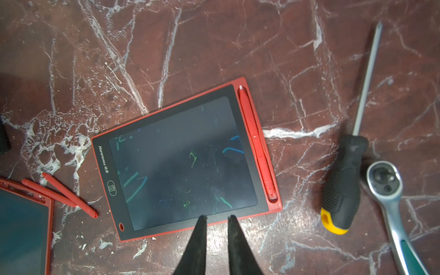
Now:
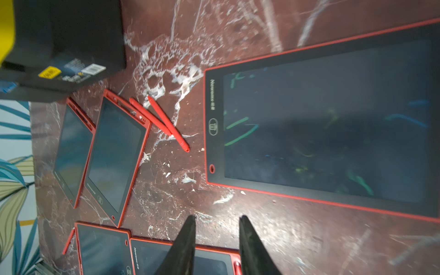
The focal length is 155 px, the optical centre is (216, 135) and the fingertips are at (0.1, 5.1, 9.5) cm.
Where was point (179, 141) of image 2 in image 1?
[85, 210]
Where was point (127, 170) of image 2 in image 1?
[37, 257]
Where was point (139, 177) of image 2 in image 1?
[54, 261]
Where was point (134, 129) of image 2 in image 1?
[36, 210]
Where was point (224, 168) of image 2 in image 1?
[131, 223]
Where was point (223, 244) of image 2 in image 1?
out of view
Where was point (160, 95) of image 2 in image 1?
[56, 168]
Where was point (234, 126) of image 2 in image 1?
[129, 182]
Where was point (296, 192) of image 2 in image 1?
[190, 223]
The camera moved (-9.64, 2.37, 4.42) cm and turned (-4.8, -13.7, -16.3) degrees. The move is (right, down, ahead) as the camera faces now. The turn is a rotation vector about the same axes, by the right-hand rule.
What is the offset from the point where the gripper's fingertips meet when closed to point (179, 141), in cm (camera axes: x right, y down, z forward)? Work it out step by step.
Match in image 1: (85, 210)
Lens distortion: small
With the camera's turn undone = (85, 210) rotated by (4.8, 13.7, 16.3) degrees = (130, 157)
Shift in x = 130 − 179 = -49 px
Pixels from centre = 130 − 216 = -86 px
Depth = (focal length × move right − pixels from centre × move ahead) ÷ shift = (155 × (-9.64) − (-86) × 4.42) ÷ (-49) = (-1494.2 − (-380.12)) ÷ (-49) = -1114.08 ÷ (-49) = 22.7 cm
Right of the camera = (x − centre x) × depth ÷ focal length = (179 − 216) × 22.7 ÷ 155 = -5.4 cm
Down from the camera = (y − centre y) × depth ÷ focal length = (141 − 135) × 22.7 ÷ 155 = 0.9 cm
From the fingertips = (right, down, depth) − fingertips = (-5.4, 0.9, 22.7) − (0.1, 5.1, 9.5) = (-5.5, -4.2, 13.2) cm
Would closing now pinch that exact spot? no
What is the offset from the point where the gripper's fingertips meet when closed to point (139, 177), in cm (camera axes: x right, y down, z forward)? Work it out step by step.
Match in image 1: (54, 261)
Lens distortion: small
With the camera's turn undone = (54, 261) rotated by (4.8, 13.7, 16.3) degrees = (103, 186)
Shift in x = 103 − 139 = -36 px
Pixels from centre = 103 − 216 = -113 px
Depth = (focal length × move right − pixels from centre × move ahead) ÷ shift = (155 × (-9.64) − (-113) × 4.42) ÷ (-36) = (-1494.2 − (-499.46)) ÷ (-36) = -994.74 ÷ (-36) = 27.6 cm
Right of the camera ≈ -13.7 cm
Down from the camera ≈ 7.0 cm
From the fingertips = (right, down, depth) − fingertips = (-13.7, 7.0, 27.6) − (0.1, 5.1, 9.5) = (-13.8, 1.9, 18.1) cm
Would closing now pinch that exact spot? no
